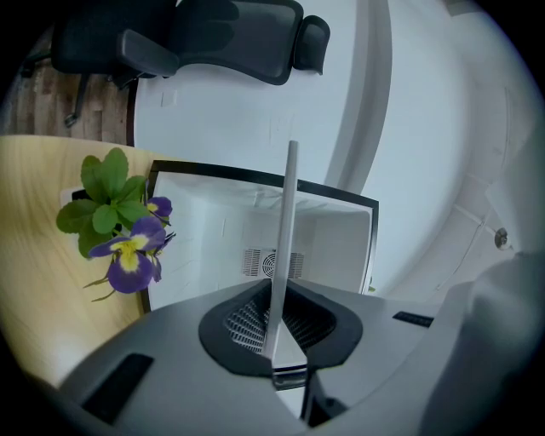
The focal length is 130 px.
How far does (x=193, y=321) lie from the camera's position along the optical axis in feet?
0.158

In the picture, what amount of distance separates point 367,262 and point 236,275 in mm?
356

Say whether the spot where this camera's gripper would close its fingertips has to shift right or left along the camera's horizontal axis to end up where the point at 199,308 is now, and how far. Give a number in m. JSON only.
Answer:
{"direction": "left", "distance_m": 0.050}

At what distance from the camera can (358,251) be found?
0.242 metres

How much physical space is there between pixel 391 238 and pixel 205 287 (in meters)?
1.248

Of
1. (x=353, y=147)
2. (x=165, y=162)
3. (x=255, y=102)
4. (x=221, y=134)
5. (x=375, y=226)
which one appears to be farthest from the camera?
(x=353, y=147)

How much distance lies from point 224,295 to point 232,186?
0.538ft

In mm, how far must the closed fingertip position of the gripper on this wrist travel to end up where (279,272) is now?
23

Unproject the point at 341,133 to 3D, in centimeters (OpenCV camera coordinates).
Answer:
(36.4, -45.7, 57.4)

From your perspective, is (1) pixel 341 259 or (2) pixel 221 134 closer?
(1) pixel 341 259

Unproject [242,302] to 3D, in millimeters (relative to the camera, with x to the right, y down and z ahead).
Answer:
(-19, 53, 70)

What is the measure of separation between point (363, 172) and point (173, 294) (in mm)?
883

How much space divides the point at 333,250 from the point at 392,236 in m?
0.927

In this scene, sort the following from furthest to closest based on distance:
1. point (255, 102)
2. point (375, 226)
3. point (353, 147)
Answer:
point (353, 147)
point (255, 102)
point (375, 226)

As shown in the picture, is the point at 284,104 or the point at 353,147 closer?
the point at 284,104

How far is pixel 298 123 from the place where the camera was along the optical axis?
548 millimetres

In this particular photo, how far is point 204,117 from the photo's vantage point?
0.499m

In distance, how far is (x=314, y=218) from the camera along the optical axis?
411 mm

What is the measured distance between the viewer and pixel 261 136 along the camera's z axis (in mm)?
573

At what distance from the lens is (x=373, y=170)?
53.8 centimetres

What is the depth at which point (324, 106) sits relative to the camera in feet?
1.640

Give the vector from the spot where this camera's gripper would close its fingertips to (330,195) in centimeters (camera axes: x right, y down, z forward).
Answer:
(9.4, -9.3, 10.5)

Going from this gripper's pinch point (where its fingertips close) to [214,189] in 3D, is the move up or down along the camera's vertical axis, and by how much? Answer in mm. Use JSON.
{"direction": "up", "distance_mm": 105}

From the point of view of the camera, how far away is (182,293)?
0.825 ft

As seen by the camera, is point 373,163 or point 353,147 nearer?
point 373,163

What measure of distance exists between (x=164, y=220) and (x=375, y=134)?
833 mm

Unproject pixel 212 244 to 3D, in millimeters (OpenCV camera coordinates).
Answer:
(-184, 82, 364)
